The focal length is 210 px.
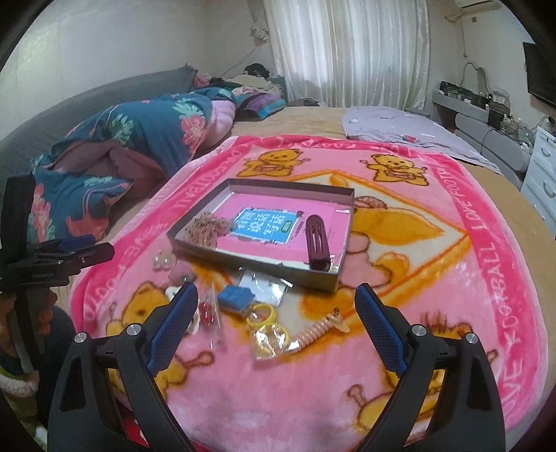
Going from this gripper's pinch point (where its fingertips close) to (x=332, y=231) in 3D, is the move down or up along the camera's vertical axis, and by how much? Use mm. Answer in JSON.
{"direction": "up", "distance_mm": 32}

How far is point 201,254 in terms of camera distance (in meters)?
0.330

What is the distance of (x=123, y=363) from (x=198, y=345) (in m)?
0.202

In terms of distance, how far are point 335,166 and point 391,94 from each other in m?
2.448

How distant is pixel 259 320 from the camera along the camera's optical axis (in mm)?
238

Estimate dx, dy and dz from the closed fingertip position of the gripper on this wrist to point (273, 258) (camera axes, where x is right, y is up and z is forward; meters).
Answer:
(-0.005, -0.011, 0.204)

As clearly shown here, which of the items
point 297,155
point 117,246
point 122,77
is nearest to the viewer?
point 117,246

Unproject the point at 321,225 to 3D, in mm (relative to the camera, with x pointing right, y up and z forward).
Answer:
(78, 5, 355)

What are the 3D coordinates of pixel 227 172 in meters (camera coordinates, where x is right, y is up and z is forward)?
(-0.149, 0.172, 0.628)

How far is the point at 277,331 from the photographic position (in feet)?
0.703

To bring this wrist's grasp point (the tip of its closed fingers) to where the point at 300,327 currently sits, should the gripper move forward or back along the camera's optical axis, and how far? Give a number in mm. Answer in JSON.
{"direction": "forward", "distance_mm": 109}

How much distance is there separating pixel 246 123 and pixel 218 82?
42.04 inches

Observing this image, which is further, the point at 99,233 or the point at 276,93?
the point at 276,93

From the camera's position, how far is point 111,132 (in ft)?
1.493

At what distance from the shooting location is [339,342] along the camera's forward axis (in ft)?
0.698

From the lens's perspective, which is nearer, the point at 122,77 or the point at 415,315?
the point at 415,315

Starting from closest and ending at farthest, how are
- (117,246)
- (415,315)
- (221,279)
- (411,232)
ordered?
(415,315) → (221,279) → (411,232) → (117,246)

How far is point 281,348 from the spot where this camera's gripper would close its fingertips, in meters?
0.114

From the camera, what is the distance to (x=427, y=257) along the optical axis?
0.286m

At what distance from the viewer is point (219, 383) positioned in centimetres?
18.5

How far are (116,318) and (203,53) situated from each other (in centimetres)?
288.8

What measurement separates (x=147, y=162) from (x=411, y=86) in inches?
115.36

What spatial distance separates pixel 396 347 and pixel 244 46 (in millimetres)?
3148

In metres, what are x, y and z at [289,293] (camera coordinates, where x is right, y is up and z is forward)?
(0.018, -0.089, 0.280)

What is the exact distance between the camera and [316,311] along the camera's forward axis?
25.4cm

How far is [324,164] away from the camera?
59.1 cm
